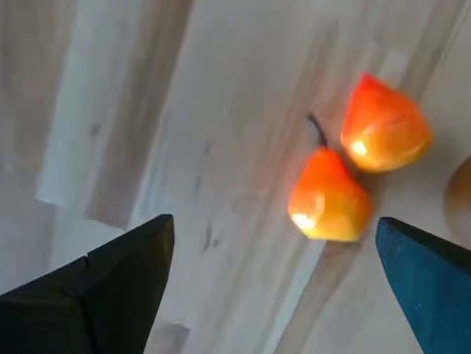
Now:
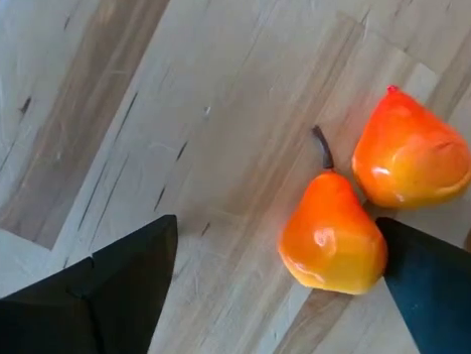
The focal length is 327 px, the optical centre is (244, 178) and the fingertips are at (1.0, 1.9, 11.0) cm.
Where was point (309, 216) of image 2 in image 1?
[308, 184]
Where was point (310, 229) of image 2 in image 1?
[309, 194]
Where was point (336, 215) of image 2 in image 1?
[327, 181]
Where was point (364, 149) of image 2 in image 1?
[348, 127]
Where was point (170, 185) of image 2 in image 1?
[203, 174]
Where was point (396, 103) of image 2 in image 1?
[366, 89]
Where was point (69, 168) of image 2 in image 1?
[131, 171]
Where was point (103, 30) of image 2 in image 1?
[139, 68]
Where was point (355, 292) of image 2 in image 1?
[351, 239]
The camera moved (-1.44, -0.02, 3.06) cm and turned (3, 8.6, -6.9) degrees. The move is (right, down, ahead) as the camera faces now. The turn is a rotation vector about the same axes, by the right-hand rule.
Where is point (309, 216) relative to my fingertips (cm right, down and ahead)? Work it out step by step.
In image 1: (308, 184)
Lens distortion: small
Without the rotation = (308, 184) rotated by (-3, -8.6, 6.9) degrees = (256, 206)
Shift in x = 256 - 309 = -53 px
Pixels from centre = 256 - 244 = 12 px
Depth = (focal length × move right - pixels from centre × move ahead) / shift = (327 × (-1.44) - 12 × 3.06) / (-53) = (-470.88 - 36.72) / (-53) = -507.6 / (-53) = 9.6 cm
Right of the camera = (x - centre x) × depth / focal length = (309 - 244) × 9.6 / 327 = 1.9 cm
Down from the camera = (y - centre y) × depth / focal length = (216 - 178) × 9.6 / 327 = 1.1 cm
From the fingertips = (right, down, depth) - fingertips = (1.9, 1.1, 9.6) - (1.0, 1.9, 11.0) = (0.9, -0.8, -1.4) cm
Between the fingers? maybe
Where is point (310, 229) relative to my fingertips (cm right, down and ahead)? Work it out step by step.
In image 1: (309, 194)
Lens distortion: small
Without the rotation = (309, 194) rotated by (-3, -8.6, 6.9) degrees = (256, 215)
Shift in x = 256 - 310 = -54 px
Pixels from centre = 256 - 244 = 12 px
Depth = (focal length × move right - pixels from centre × move ahead) / shift = (327 × (-1.44) - 12 × 3.06) / (-54) = (-470.88 - 36.72) / (-54) = -507.6 / (-54) = 9.4 cm
Right of the camera = (x - centre x) × depth / focal length = (310 - 244) × 9.4 / 327 = 1.9 cm
Down from the camera = (y - centre y) × depth / focal length = (229 - 178) × 9.4 / 327 = 1.5 cm
From the fingertips = (right, down, depth) - fingertips = (1.9, 1.5, 9.4) - (1.0, 1.9, 11.0) = (0.9, -0.4, -1.6) cm
Between the fingers? yes
